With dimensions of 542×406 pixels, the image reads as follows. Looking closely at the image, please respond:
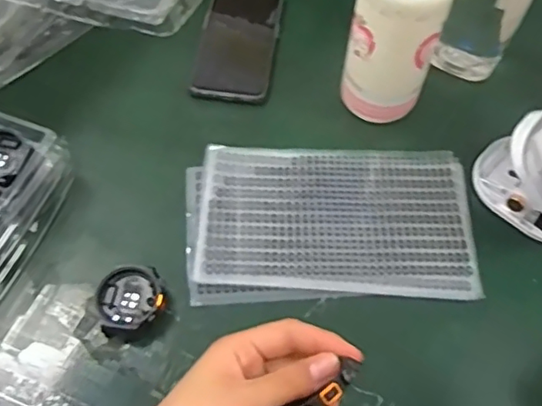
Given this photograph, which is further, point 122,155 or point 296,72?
point 296,72

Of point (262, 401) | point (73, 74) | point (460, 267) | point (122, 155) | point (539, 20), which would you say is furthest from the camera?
point (539, 20)

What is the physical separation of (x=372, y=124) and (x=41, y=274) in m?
0.322

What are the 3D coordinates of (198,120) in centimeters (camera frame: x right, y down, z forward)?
(-6.9, -7.8, 55.5)

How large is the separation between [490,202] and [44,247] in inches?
14.85

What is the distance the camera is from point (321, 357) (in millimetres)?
318

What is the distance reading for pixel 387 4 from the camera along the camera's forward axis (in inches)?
17.42

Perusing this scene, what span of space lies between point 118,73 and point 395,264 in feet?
1.054

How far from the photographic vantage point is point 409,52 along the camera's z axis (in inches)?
18.84

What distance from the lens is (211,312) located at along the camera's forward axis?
1.480 ft

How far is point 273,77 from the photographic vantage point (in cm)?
58.4

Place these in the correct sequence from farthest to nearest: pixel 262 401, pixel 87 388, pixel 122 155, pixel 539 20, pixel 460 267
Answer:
pixel 539 20 → pixel 122 155 → pixel 460 267 → pixel 87 388 → pixel 262 401

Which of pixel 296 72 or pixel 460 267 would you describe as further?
pixel 296 72

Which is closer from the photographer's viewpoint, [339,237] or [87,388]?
[87,388]

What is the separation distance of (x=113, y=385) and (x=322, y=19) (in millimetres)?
423

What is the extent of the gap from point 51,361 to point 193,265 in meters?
0.124

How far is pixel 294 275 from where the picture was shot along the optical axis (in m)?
0.468

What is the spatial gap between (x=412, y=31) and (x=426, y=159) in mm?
127

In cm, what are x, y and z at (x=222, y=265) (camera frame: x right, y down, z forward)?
(-3.9, 5.0, 46.6)

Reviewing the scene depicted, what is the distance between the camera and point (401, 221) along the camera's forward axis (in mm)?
498

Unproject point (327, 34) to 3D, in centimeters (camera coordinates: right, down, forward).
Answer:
(5.9, -17.7, 61.6)

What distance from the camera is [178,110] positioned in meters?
0.558

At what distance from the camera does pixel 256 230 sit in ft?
1.596
